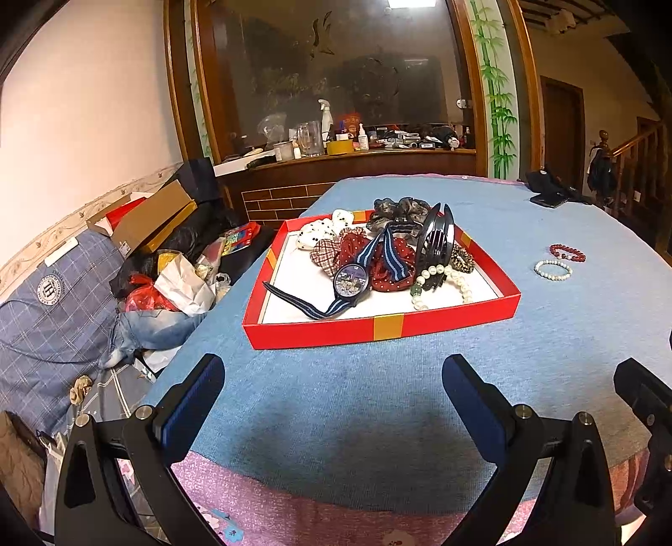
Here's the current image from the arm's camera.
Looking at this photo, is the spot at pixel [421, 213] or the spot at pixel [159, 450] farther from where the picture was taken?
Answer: The spot at pixel [421, 213].
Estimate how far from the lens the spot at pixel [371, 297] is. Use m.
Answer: Approximately 0.271 metres.
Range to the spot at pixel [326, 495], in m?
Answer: Approximately 0.120 metres.
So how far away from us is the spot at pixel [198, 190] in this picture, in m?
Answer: Approximately 1.131 metres.
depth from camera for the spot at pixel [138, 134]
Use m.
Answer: Approximately 1.020 metres.
